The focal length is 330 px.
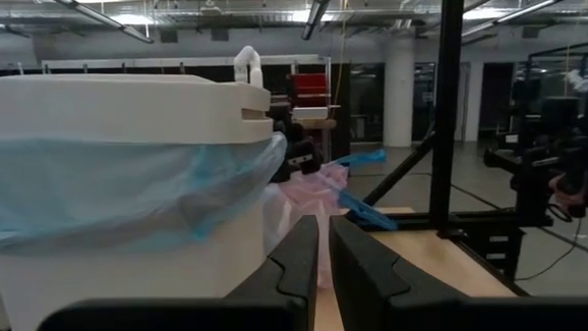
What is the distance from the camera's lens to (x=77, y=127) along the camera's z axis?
20.1cm

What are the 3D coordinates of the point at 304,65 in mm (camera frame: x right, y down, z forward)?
(155, -1439, 4796)

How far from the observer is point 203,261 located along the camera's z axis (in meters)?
0.225

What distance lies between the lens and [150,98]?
19.9cm

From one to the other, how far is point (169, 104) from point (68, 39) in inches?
235.10

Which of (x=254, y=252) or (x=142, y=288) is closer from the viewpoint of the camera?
(x=142, y=288)

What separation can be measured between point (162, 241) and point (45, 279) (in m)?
0.092

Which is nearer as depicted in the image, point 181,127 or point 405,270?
point 405,270

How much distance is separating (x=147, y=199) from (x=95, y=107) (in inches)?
2.49

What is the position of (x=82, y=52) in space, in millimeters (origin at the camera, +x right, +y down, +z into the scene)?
(-3143, -1680, 4919)

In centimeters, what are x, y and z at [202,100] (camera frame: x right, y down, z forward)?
(-5.5, -3.9, 20.1)

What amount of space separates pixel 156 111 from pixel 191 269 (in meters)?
0.107

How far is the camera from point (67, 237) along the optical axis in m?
0.213

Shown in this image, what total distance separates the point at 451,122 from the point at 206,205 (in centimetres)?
67.5

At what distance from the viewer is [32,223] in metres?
0.212

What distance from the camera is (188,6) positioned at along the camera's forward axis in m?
4.788

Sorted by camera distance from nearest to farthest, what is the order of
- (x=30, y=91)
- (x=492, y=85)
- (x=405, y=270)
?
1. (x=405, y=270)
2. (x=30, y=91)
3. (x=492, y=85)

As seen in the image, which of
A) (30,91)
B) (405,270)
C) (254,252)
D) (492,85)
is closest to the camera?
(405,270)

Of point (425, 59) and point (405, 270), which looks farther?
point (425, 59)

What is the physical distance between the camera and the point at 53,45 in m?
4.851

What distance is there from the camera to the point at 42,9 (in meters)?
4.444

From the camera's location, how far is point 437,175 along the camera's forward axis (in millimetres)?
767

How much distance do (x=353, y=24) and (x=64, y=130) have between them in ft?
18.911
